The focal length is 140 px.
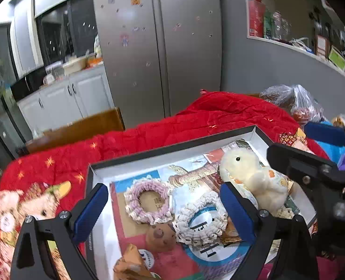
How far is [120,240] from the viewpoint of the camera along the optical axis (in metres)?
0.14

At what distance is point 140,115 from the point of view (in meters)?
1.16

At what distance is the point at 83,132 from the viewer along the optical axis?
1.244 feet

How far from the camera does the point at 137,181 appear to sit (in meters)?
0.20

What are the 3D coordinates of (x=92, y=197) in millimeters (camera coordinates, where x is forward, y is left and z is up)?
(83, 56, -40)

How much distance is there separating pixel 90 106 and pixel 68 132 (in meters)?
1.17

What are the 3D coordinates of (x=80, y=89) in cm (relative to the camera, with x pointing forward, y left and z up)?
(118.7, 92.9, 52.8)

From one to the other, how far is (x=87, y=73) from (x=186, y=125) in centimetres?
132.8

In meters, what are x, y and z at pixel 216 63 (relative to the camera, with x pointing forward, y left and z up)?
(1.004, -0.358, 0.616)

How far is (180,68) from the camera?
0.97 m

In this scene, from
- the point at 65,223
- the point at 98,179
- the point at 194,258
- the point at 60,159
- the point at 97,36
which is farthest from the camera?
the point at 97,36

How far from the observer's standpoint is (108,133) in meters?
0.31

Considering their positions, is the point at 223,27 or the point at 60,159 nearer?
the point at 60,159

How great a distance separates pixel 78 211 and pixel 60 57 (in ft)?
7.00

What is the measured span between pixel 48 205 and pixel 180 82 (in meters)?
1.08

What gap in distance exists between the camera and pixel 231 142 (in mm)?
254

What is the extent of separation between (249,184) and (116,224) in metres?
0.17

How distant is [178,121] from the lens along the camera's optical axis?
33.4cm

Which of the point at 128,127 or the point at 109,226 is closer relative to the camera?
the point at 109,226

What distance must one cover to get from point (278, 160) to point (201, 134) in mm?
225

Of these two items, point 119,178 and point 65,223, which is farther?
point 119,178

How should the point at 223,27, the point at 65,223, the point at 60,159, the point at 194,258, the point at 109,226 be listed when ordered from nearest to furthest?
the point at 65,223 < the point at 194,258 < the point at 109,226 < the point at 60,159 < the point at 223,27

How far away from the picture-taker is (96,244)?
124 mm
